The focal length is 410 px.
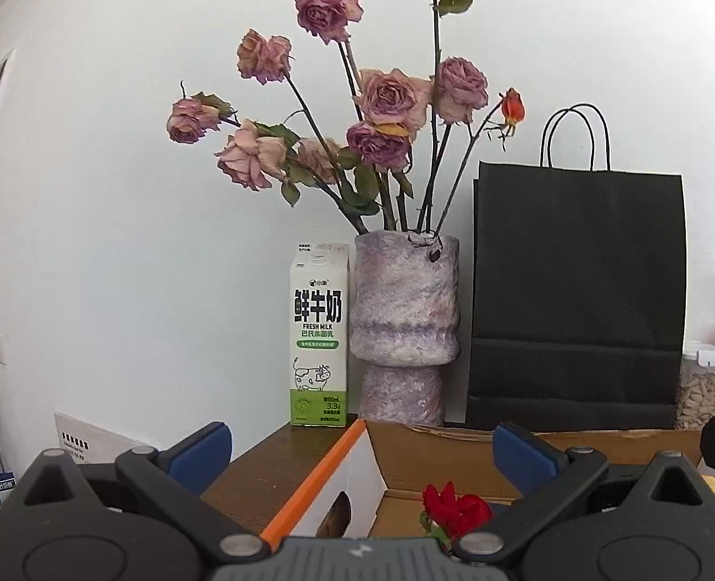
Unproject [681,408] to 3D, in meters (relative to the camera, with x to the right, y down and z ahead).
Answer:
(0.381, 0.129, 0.355)

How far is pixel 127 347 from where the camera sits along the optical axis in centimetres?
73.1

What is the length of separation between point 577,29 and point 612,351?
48.8 centimetres

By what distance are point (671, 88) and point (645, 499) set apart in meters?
0.67

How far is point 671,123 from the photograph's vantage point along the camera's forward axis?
43.9 cm

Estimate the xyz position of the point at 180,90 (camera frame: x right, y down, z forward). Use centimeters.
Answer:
(-34.3, -39.6, 68.2)

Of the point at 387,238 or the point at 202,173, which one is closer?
the point at 387,238

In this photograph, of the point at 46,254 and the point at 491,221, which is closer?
the point at 491,221

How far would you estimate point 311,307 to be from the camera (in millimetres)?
498

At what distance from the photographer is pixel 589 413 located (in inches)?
15.15

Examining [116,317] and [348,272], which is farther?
[116,317]

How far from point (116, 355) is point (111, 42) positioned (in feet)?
2.54

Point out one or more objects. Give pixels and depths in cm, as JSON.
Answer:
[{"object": "open cardboard box", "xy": [421, 451], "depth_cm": 31.2}, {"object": "milk carton", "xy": [318, 336], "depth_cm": 49.7}, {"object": "black paper bag", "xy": [578, 297], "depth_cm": 39.7}, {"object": "red artificial rose", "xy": [457, 509], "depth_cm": 18.2}]

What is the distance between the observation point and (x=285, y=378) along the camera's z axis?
24.48 inches

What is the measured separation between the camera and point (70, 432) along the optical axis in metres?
0.81

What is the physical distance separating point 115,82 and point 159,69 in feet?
0.50

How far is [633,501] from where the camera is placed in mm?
60

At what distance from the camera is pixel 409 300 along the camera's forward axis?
43.6cm
